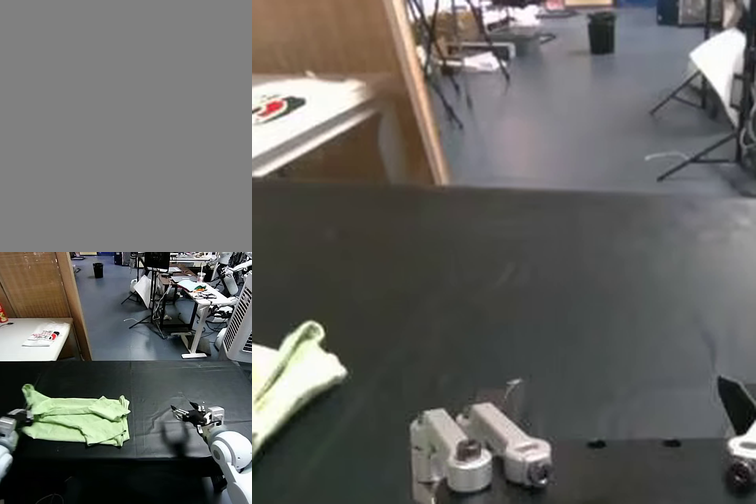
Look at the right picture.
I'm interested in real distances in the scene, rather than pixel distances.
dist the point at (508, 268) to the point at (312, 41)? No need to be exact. About 124 centimeters.
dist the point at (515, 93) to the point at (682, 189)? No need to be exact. About 207 centimeters.
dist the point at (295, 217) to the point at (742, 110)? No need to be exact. About 193 centimeters.
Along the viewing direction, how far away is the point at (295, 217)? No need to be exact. About 65 centimeters.
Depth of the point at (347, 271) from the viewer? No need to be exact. About 53 centimeters.
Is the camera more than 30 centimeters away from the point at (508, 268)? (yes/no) Yes.
